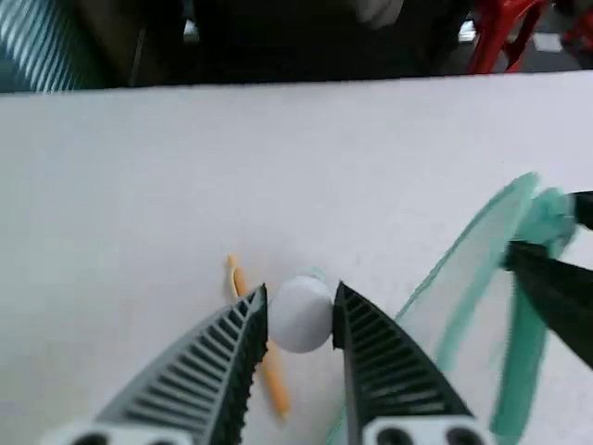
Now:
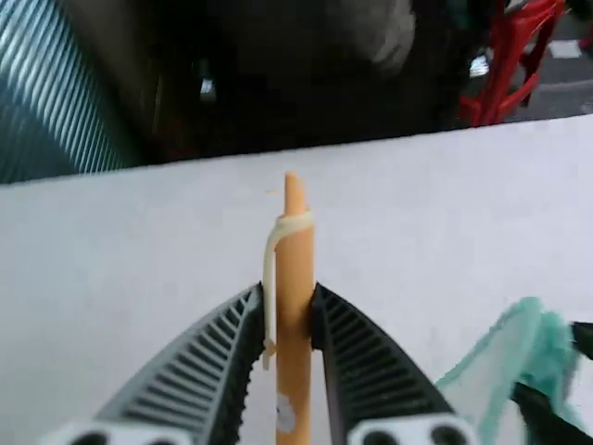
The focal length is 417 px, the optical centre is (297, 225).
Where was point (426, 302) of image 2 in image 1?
[394, 234]
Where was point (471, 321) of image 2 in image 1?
[436, 251]
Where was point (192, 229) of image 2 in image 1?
[158, 160]
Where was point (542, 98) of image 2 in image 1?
hidden
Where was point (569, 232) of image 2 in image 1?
[537, 172]
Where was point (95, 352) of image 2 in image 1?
[49, 276]
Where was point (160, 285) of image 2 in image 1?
[122, 212]
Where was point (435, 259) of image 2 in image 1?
[405, 194]
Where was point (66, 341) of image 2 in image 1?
[18, 265]
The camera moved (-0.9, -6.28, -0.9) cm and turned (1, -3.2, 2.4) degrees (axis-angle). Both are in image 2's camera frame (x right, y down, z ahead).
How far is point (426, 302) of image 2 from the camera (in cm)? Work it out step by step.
Match in image 1: (394, 234)
Lens distortion: small
Without the rotation = (394, 234) rotated by (-1, 3.2, -2.4) degrees = (419, 237)
Disparity in y = 237 - 302 = -65 px
Pixels from centre = 237 - 225 = 12 px
Depth = (focal length * move down - pixels from centre * move ahead) / disparity = (417 * (-6.28) - 12 * (-0.9)) / (-65) = (-2618.76 - (-10.8)) / (-65) = -2607.96 / (-65) = 40.1 cm
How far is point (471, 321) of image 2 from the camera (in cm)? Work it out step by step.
Match in image 1: (436, 251)
Lens distortion: small
Without the rotation = (436, 251) rotated by (-1, 3.2, -2.4) degrees = (464, 252)
Disparity in y = 252 - 321 = -69 px
Pixels from centre = 252 - 225 = 27 px
Depth = (focal length * move down - pixels from centre * move ahead) / disparity = (417 * (-6.28) - 27 * (-0.9)) / (-69) = (-2618.76 - (-24.3)) / (-69) = -2594.46 / (-69) = 37.6 cm
